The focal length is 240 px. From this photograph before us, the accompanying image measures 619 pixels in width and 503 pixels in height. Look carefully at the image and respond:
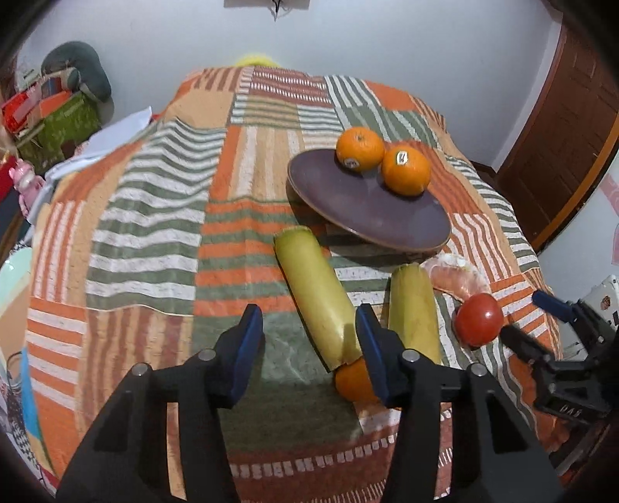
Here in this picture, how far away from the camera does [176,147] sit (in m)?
0.248

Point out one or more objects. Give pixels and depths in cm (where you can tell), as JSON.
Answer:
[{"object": "dark purple plate", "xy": [360, 205], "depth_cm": 24.9}, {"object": "striped blanket", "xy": [155, 217], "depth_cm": 19.1}, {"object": "red tomato", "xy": [478, 324], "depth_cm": 15.6}, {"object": "grey cushion", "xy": [77, 65]}, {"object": "wooden door", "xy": [561, 127]}]

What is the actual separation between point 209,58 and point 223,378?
136.8cm

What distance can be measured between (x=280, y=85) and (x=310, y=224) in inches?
15.28

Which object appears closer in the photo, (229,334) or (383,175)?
(229,334)

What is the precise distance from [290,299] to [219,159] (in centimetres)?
19.6

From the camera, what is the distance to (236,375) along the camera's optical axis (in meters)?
0.072

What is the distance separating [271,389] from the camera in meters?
0.134

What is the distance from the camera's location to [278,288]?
0.180 m

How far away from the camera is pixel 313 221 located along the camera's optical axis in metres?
0.228

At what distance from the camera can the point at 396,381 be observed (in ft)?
0.215

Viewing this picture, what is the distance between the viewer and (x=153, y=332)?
131 mm

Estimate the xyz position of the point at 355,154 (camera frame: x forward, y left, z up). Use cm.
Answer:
(26.5, -5.4, 11.3)

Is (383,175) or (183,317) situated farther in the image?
(383,175)

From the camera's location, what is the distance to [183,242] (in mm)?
184

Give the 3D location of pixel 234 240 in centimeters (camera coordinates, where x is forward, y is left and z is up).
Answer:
(19.6, 6.5, 0.8)

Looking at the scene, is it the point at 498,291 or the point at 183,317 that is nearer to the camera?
the point at 183,317

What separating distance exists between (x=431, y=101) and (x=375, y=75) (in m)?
0.446
